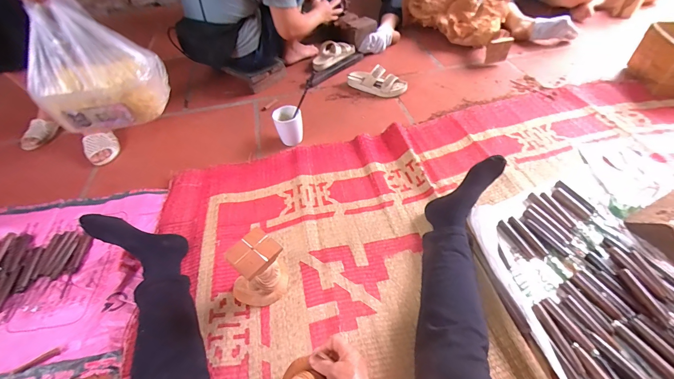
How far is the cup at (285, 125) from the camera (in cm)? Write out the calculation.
Endpoints: (287, 105), (287, 146)
Actual span ≈ 13.1 cm
Span in the image = 146 − 105 = 41 px
Focal length ≈ 310 px
Depth = focal length × actual span / span in the image = 310 × 13.1 / 41 = 99.0 cm
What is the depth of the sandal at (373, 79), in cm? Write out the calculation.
Endpoints: (351, 72), (405, 92)
Actual span ≈ 21.4 cm
Span in the image = √((405 − 351)² + (92 − 72)²) = 58 px
Depth = focal length × actual span / span in the image = 310 × 21.4 / 58 = 114.4 cm
